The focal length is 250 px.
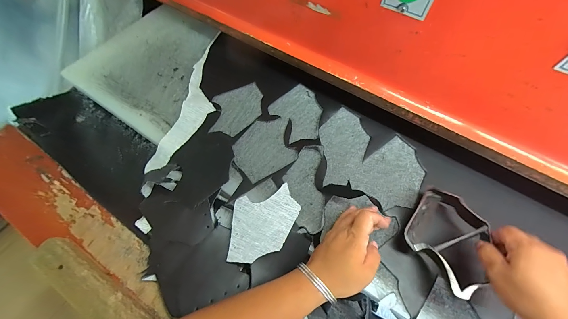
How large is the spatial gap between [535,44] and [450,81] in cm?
9.5

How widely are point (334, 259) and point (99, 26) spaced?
0.682 m

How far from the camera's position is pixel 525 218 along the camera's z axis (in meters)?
0.403

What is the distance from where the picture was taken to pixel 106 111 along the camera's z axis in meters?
0.529

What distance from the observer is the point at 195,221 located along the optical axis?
403 mm

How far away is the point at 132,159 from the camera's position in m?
0.481

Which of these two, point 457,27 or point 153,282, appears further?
point 153,282

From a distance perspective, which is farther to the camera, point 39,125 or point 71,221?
point 39,125

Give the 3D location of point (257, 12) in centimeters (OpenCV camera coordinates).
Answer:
(-4.9, -27.8, 46.3)

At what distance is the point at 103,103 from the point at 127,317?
0.438m

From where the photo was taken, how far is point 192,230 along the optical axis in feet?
1.304

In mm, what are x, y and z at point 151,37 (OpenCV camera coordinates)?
(-313, -288, 579)

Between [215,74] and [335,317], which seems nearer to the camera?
[335,317]

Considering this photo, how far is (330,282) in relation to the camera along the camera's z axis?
0.311 m

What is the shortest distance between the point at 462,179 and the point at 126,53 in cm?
71.6

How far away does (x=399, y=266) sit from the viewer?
14.33 inches

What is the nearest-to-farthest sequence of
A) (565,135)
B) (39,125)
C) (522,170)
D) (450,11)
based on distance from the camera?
(450,11) → (565,135) → (522,170) → (39,125)

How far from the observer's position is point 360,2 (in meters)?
0.347

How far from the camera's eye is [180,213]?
1.332ft

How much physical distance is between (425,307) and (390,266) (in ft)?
0.213

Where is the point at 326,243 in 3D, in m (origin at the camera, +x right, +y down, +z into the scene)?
(0.059, 0.117, 0.343)

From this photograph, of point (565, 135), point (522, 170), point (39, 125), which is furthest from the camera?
point (39, 125)

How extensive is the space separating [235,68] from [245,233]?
0.415 m
